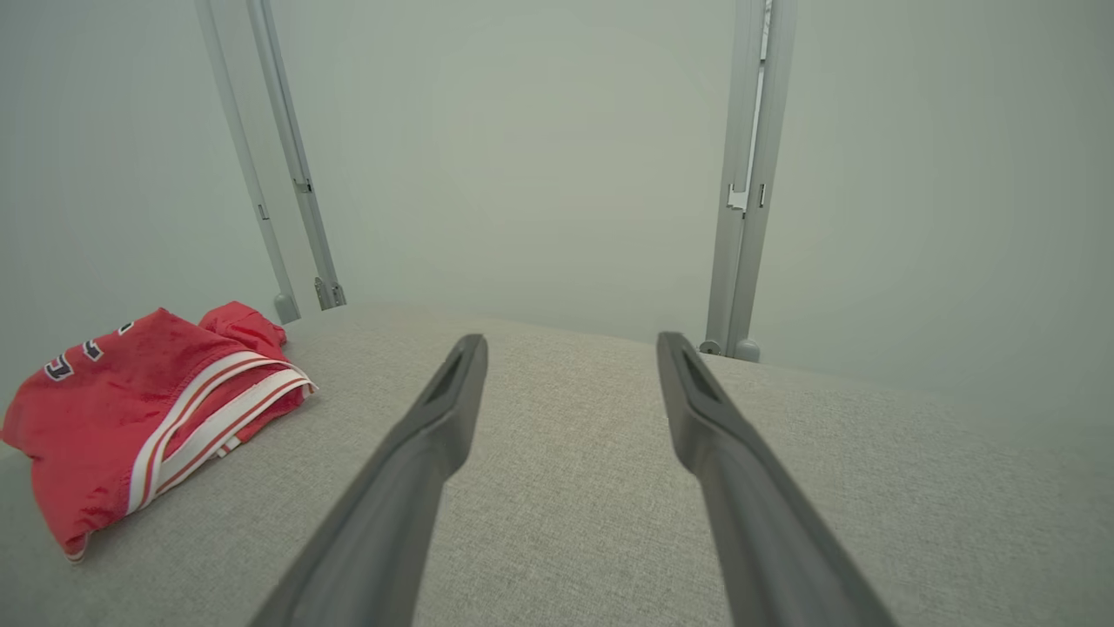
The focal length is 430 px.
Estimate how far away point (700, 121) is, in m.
0.633
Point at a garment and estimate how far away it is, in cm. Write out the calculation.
Position in the image: (160, 393)
Edges: (100, 337), (194, 470)
Span in pixels = √((194 − 100)² + (470 − 337)²) = 163 px
Real span ≈ 12.6 cm
Distance from the camera = focal length × real span / span in pixels = 430 × 12.6 / 163 = 33.2 cm
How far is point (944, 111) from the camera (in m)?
0.512
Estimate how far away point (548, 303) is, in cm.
87.6
